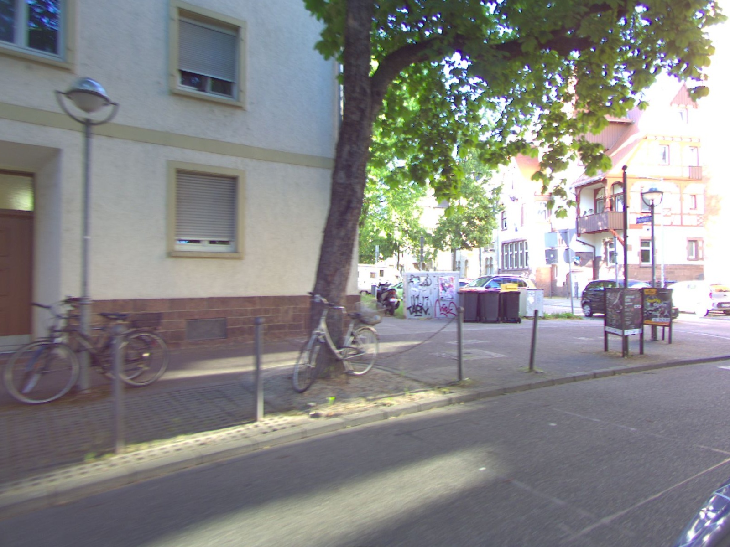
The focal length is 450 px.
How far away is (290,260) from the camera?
32.5ft

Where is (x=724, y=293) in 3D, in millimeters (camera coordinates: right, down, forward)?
(15322, 810, 19349)

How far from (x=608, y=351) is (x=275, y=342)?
6542mm

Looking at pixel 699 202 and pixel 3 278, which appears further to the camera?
pixel 699 202

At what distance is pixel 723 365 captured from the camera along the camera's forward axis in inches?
307

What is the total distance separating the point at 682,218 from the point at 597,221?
616cm

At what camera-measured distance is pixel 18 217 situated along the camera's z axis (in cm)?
783

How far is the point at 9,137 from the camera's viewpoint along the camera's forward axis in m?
7.20

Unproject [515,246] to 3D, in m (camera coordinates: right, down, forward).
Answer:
(14.44, -2.52, 43.52)

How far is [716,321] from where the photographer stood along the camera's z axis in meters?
15.9

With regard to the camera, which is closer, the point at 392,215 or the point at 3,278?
the point at 3,278

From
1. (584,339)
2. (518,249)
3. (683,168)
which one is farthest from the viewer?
(518,249)

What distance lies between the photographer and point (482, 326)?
12.9 metres

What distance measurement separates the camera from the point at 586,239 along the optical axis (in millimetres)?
36819

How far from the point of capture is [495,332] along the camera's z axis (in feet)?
37.9

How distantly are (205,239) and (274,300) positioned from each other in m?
1.85

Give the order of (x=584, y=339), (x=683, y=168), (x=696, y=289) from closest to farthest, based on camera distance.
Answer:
(x=584, y=339)
(x=696, y=289)
(x=683, y=168)

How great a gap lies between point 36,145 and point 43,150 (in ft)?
0.54

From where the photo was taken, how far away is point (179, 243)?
351 inches

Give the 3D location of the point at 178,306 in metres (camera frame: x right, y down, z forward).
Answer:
(-3.55, 0.59, 8.61)

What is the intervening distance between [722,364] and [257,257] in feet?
28.9

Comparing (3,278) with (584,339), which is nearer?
(3,278)

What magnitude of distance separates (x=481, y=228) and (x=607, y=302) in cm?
1976
